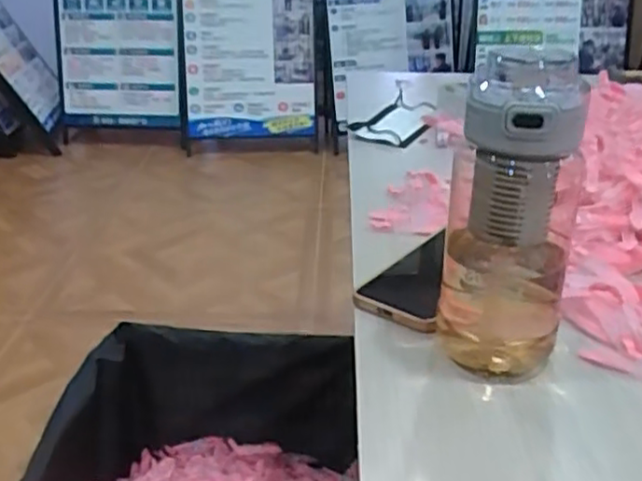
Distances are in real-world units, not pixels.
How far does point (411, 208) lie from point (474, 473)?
336 millimetres

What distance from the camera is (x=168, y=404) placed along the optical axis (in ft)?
3.670

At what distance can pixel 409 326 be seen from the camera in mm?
517

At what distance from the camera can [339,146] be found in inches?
104.52

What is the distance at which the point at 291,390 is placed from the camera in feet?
3.691

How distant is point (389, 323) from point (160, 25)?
226.5cm

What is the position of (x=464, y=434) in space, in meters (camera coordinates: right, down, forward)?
(0.089, 0.121, 0.425)

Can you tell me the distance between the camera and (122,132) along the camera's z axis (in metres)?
2.775

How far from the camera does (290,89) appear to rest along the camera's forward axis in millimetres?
2745

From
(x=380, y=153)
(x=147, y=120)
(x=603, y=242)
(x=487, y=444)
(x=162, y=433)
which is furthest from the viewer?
(x=147, y=120)

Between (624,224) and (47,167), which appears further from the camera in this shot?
(47,167)

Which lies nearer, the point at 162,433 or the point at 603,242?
the point at 603,242

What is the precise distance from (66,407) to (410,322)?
724 mm

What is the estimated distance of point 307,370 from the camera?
1108 mm

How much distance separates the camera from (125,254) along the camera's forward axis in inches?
81.00

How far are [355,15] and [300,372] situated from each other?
1.853 meters

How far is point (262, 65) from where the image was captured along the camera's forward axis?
264.1 cm

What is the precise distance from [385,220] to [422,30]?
209.3cm

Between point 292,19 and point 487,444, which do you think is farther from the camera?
point 292,19

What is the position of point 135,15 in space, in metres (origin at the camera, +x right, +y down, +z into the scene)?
(-0.692, -0.842, 2.528)

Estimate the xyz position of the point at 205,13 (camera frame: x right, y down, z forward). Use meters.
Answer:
(-0.420, -0.828, 2.473)

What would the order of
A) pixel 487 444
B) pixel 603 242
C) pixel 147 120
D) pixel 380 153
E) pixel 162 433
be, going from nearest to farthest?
pixel 487 444, pixel 603 242, pixel 380 153, pixel 162 433, pixel 147 120

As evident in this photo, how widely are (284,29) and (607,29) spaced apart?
1246 mm
